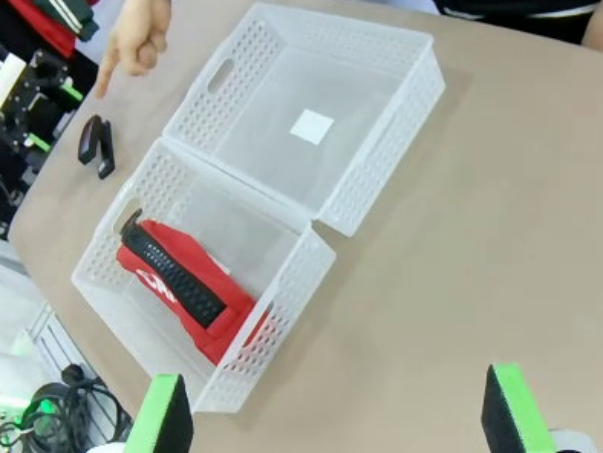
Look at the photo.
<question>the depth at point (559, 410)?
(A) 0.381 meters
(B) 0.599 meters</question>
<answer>A</answer>
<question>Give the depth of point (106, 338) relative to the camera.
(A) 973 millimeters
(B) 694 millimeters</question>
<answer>B</answer>
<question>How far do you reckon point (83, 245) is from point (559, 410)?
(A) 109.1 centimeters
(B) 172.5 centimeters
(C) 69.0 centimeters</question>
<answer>C</answer>
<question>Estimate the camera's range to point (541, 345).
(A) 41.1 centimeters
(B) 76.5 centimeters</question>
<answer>A</answer>
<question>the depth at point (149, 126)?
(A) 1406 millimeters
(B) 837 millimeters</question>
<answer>B</answer>
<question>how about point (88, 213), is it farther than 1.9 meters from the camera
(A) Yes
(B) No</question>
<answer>B</answer>
